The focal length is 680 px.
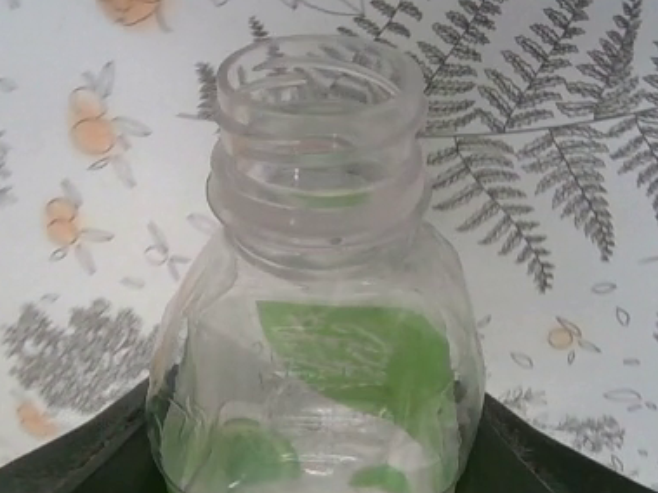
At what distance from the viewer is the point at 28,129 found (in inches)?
8.07

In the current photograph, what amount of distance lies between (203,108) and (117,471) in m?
0.122

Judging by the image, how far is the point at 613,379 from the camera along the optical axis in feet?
0.722

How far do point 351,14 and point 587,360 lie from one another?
0.129 metres

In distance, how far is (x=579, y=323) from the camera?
8.33 inches

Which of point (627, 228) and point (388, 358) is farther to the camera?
point (627, 228)

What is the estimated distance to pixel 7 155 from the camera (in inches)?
8.28

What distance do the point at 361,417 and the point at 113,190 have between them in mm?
130

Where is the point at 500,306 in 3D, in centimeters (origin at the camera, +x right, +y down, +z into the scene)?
(5.3, 1.9, 21.3)

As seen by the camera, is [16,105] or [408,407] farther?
[16,105]

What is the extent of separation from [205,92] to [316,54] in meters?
0.034

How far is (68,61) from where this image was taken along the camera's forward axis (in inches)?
7.61

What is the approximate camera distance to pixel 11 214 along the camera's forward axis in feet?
0.723

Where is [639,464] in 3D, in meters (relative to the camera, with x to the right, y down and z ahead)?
(0.110, 0.077, 0.236)

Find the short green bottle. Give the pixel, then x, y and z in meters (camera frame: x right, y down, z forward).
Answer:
[318,405], at (-0.002, 0.027, 0.113)

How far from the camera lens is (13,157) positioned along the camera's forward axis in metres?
0.210

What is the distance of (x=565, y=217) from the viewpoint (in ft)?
0.642

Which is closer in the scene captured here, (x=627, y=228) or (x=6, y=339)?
(x=627, y=228)
